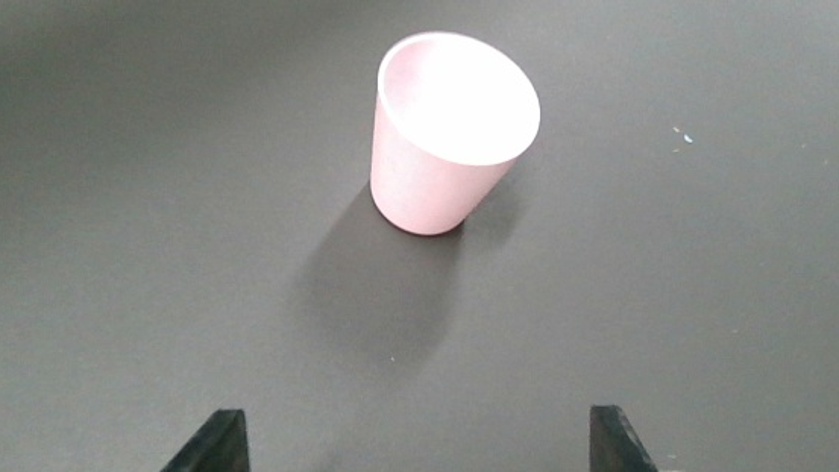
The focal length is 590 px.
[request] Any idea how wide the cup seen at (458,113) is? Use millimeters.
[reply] about 71 millimeters
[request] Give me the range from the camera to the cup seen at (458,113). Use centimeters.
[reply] about 30.1 centimeters
